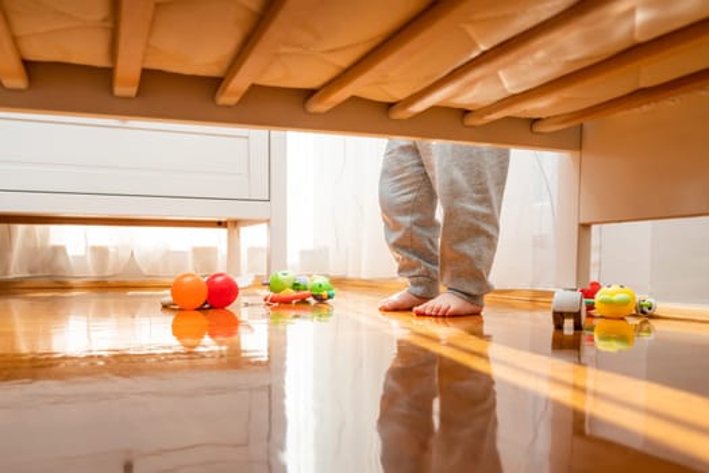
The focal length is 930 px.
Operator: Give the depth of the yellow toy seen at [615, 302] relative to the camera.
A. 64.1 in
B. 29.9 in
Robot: A
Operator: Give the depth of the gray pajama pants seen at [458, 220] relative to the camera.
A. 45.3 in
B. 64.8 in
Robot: B
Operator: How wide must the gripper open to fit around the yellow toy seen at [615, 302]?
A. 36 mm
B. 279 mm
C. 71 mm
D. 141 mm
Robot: C
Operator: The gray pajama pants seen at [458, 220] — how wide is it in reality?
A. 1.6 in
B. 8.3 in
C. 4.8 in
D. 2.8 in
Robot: B
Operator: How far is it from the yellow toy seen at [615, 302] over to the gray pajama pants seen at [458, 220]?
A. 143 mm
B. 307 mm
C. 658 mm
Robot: B
